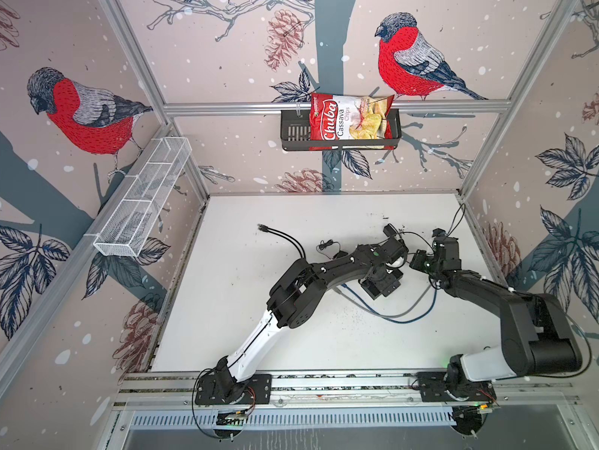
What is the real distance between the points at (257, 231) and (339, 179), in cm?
43.9
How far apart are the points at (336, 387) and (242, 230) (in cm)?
66.4
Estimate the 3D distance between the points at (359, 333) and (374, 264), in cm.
29.1
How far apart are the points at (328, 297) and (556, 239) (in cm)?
70.0
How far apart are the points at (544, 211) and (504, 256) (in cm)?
25.8
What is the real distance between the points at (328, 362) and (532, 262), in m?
0.722
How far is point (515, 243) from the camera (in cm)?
96.0
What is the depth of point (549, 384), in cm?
75.9
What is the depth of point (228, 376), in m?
0.639
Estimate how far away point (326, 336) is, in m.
0.845
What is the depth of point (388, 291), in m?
0.864
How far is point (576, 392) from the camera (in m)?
0.739
